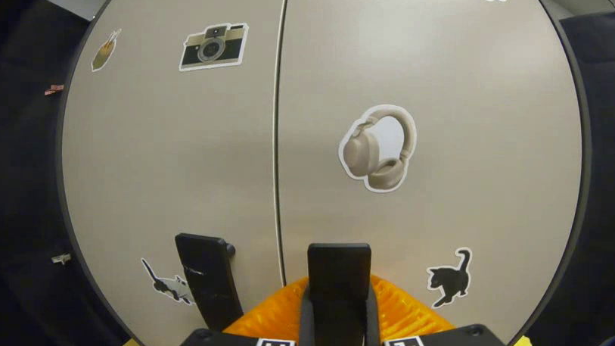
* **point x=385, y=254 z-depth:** 15.6 cm.
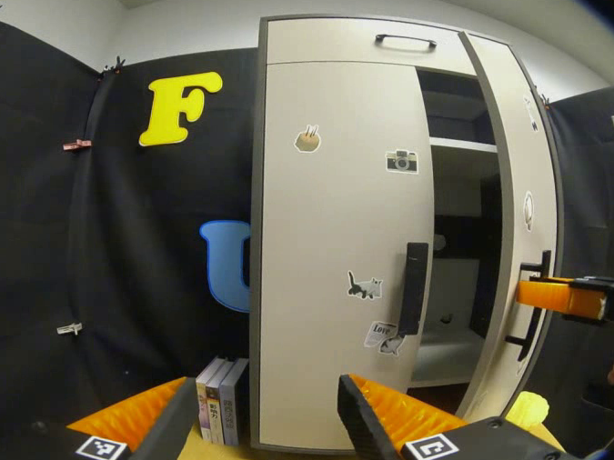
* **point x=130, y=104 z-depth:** 80.1 cm.
